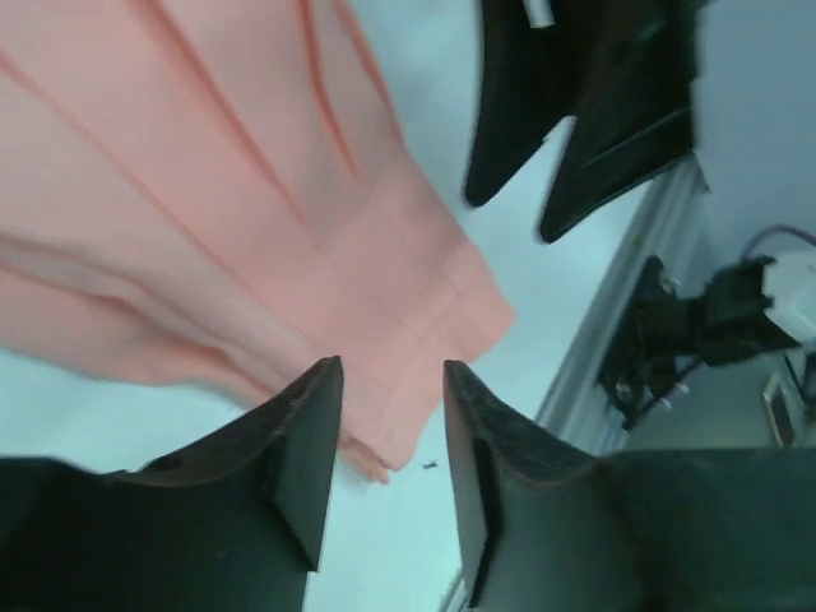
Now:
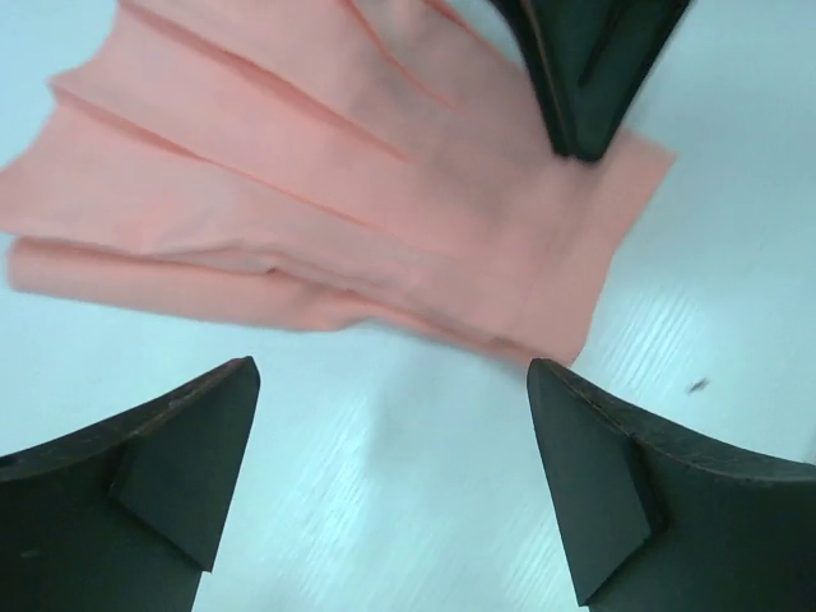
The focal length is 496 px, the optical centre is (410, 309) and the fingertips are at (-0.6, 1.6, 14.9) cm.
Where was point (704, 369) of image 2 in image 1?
[434, 454]
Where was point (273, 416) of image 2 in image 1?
out of view
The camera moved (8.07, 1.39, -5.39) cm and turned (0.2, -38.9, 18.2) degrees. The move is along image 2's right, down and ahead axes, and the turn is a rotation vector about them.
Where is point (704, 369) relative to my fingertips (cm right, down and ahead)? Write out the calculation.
Match in image 1: (434, 454)
Lens distortion: small
Corrected for the turn = (434, 454) rotated by (-0.2, 38.9, -18.2) degrees = (918, 422)
Shift in x = 918 - 704 = 214 px
Pixels from centre = 918 - 410 = 508 px
Depth = (focal length · move right - pixels from centre · move ahead) / shift = (496 · 8.07 - 508 · (-5.39)) / 214 = (4002.72 - (-2738.12)) / 214 = 6740.84 / 214 = 31.5 cm
Right of the camera ≈ 19.0 cm
Down from the camera ≈ 3.8 cm
From the fingertips = (right, down, depth) - fingertips = (19.0, 3.8, 31.5) - (-0.6, 1.6, 14.9) = (19.6, 2.2, 16.6) cm
Would closing now pinch that exact spot? no
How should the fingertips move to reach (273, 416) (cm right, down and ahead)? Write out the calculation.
Match in image 1: out of view, so can't triangulate
Depth ≈ 31.0 cm
Right of the camera = (x - centre x) · depth / focal length = (273 - 410) · 31.0 / 496 = -8.6 cm
Down from the camera = (y - centre y) · depth / focal length = (416 - 309) · 31.0 / 496 = 6.7 cm
From the fingertips = (right, down, depth) - fingertips = (-8.6, 6.7, 31.0) - (-0.6, 1.6, 14.9) = (-8.0, 5.1, 16.1) cm
Would closing now pinch that exact spot? no
